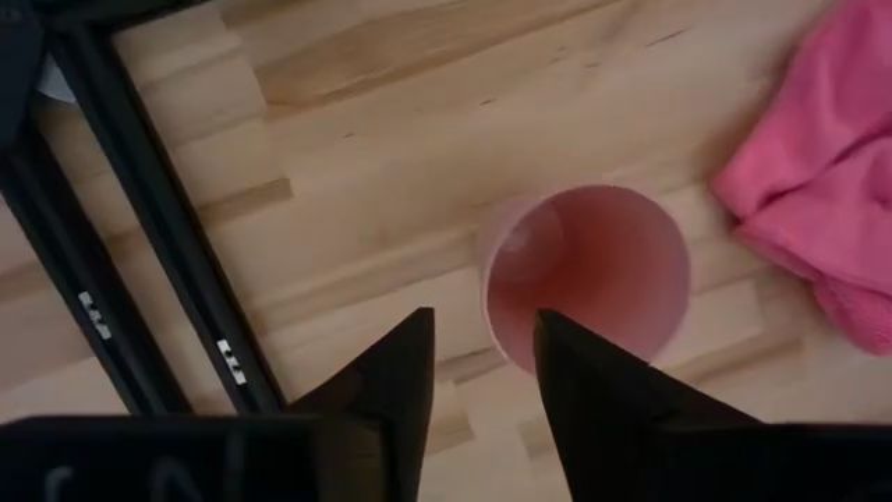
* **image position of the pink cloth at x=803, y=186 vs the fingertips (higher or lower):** higher
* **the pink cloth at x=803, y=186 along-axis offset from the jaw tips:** 15.8cm
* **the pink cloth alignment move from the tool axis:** 19.2cm to the right, 0.6cm up
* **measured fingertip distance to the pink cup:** 13.5cm
